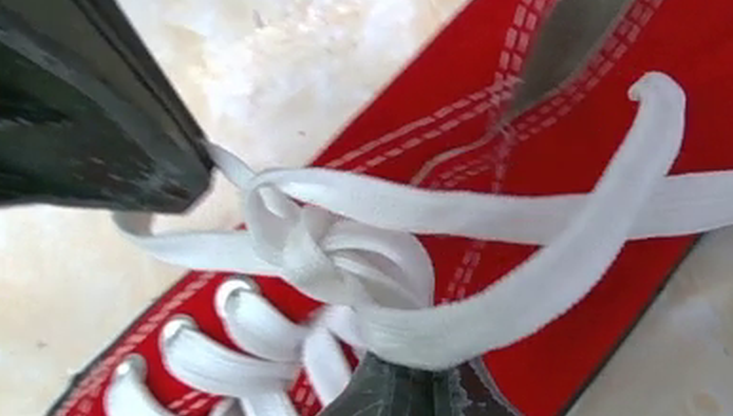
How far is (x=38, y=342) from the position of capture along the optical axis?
23.6cm

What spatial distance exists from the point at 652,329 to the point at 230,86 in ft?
0.411

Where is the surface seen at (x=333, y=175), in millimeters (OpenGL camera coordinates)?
(-5, 6, -143)

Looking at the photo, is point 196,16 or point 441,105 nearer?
point 441,105

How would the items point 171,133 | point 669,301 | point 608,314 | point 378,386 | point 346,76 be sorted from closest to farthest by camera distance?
1. point 378,386
2. point 171,133
3. point 608,314
4. point 669,301
5. point 346,76

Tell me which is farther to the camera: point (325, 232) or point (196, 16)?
point (196, 16)

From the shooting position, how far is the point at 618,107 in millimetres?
154

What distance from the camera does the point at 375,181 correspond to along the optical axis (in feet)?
0.474

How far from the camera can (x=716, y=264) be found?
0.598 ft

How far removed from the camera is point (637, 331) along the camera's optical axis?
7.34 inches

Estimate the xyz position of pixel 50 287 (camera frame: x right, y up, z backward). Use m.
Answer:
(-0.087, -0.022, -0.236)

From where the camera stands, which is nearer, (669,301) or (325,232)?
(325,232)

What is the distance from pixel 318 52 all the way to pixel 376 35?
16 millimetres

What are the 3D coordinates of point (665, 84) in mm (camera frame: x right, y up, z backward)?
(56, 23, -150)

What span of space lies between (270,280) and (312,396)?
2.5 cm

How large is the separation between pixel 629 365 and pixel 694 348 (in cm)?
1.5

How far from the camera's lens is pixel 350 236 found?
0.461 ft

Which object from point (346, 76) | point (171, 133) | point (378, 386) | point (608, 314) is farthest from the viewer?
point (346, 76)

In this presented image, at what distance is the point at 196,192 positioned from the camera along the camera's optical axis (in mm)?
155

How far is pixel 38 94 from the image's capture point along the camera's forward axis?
0.121m

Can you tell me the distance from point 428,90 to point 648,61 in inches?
1.67

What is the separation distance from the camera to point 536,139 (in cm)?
15.7

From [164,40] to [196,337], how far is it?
10.1 cm
